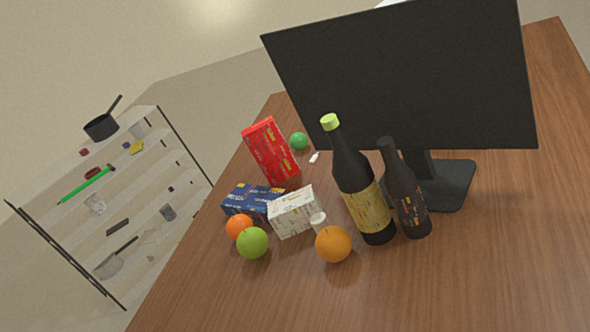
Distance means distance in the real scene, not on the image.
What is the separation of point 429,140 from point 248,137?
49.2 cm

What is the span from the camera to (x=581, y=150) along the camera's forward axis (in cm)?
85.3

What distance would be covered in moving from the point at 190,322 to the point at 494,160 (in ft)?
2.486

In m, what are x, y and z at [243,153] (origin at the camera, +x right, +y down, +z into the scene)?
(-0.176, -0.043, 1.497)

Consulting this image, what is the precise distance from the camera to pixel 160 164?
2816mm

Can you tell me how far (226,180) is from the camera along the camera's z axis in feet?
4.589

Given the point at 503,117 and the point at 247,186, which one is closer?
the point at 503,117

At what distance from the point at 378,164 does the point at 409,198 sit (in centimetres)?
32.1

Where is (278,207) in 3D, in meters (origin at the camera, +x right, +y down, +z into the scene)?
(-0.038, 0.099, 1.024)

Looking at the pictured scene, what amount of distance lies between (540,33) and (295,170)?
872 mm

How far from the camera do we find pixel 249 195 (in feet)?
3.884

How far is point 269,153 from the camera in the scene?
119.6cm

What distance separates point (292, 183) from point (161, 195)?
1852 mm

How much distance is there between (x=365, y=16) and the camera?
0.765 meters

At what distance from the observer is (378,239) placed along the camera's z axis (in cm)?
88.1

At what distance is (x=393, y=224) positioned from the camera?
2.913 ft

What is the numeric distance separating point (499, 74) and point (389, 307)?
44.7 centimetres

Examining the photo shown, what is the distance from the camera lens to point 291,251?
99.7cm

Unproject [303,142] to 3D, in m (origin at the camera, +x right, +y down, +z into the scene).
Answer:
(0.027, -0.071, 1.313)
